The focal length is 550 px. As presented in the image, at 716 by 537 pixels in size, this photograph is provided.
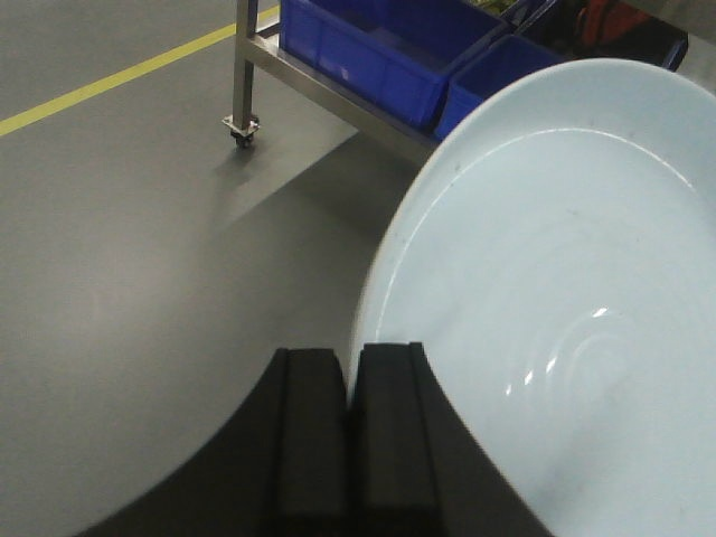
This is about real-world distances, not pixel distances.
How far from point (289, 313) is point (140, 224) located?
461mm

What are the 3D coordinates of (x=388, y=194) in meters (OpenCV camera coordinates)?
(0.127, -0.159, 1.699)

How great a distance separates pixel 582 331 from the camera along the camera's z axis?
0.564 feet

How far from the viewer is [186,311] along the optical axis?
1.28 metres

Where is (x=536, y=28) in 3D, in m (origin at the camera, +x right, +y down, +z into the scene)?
(0.497, -0.574, 1.462)

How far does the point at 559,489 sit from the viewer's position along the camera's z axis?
16.1 centimetres

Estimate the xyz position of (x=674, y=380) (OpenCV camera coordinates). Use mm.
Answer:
(104, 43, 178)

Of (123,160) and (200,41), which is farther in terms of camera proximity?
(200,41)

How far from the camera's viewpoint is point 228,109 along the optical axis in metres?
1.82

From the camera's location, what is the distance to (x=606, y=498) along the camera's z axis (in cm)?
16.5

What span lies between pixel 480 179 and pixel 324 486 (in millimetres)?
106

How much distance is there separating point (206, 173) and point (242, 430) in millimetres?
1584

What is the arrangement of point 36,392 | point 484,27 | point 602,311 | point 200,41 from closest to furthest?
point 602,311 → point 36,392 → point 484,27 → point 200,41

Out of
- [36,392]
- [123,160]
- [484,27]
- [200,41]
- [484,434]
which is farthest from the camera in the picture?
[200,41]

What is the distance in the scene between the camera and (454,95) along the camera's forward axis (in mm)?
1184

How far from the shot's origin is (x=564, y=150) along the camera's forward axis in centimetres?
17.3

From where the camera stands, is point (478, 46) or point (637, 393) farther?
point (478, 46)

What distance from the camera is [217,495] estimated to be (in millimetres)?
72

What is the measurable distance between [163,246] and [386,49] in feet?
2.38

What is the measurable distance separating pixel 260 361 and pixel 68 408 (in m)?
0.39

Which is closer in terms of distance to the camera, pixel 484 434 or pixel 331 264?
pixel 484 434

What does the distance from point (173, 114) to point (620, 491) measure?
1777 millimetres

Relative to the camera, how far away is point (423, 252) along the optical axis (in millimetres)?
150
